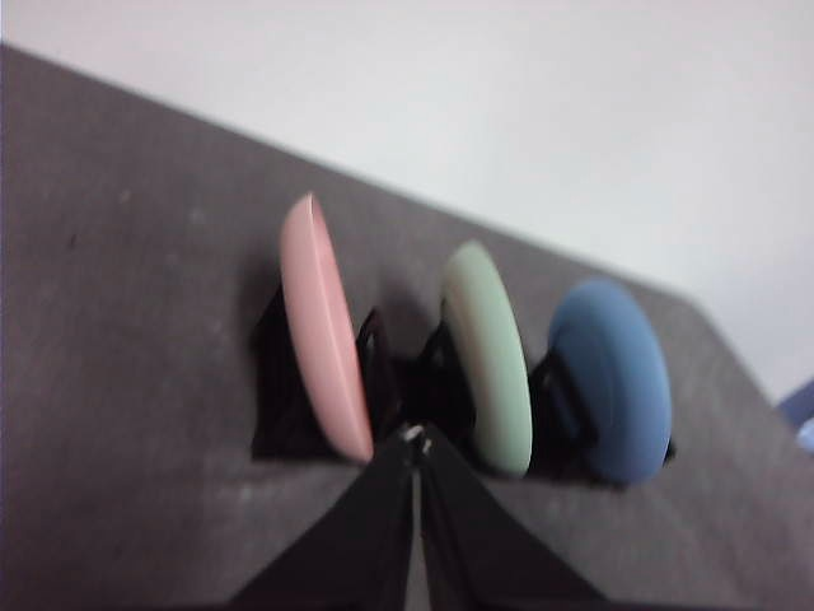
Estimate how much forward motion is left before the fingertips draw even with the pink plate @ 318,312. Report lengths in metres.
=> 0.21 metres
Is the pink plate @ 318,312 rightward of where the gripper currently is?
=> no
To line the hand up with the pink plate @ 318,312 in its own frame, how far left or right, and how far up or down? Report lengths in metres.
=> 0.06 metres left, 0.05 metres down
